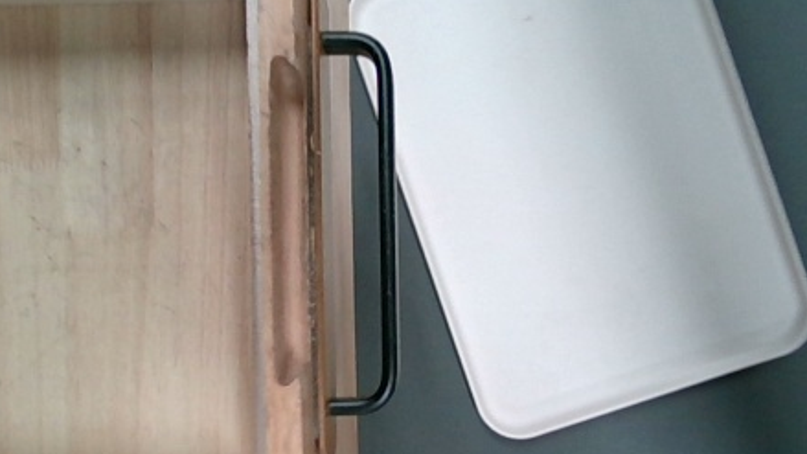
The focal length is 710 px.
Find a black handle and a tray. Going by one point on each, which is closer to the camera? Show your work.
Black handle: at (337, 43), depth ≈ 30.5 cm
Tray: at (581, 164), depth ≈ 55.6 cm
Comparison: 30.5 < 55.6
Closer to the camera: black handle
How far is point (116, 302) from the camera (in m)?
0.375
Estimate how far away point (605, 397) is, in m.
0.560
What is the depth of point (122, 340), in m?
0.375
